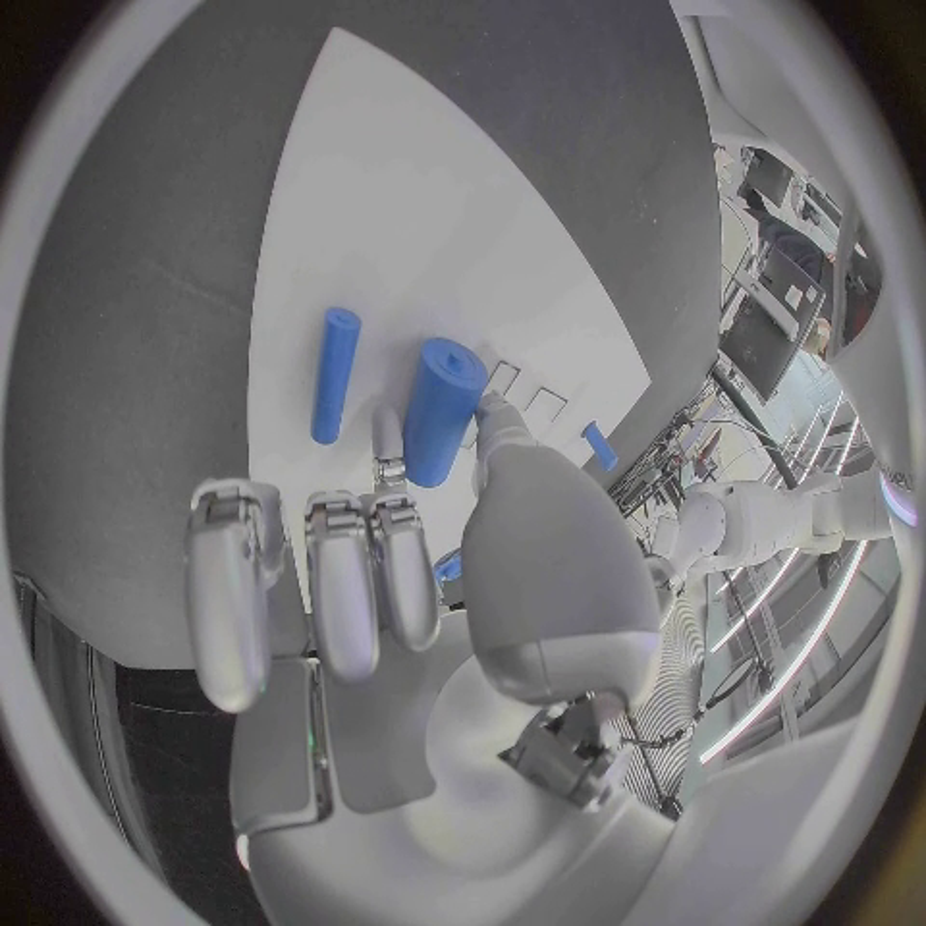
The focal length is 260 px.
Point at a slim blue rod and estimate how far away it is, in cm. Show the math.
Pixel: (334, 373)
Edges: (327, 445), (344, 309)
Span in the image = √((344 − 327)² + (445 − 309)²) = 137 px
True span ≈ 5.3 cm
Distance = focal length × true span ÷ span in the image = 260 × 5.3 ÷ 137 = 10.1 cm
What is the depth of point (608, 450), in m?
0.238
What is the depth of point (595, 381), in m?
0.215
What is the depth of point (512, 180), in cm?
8.6
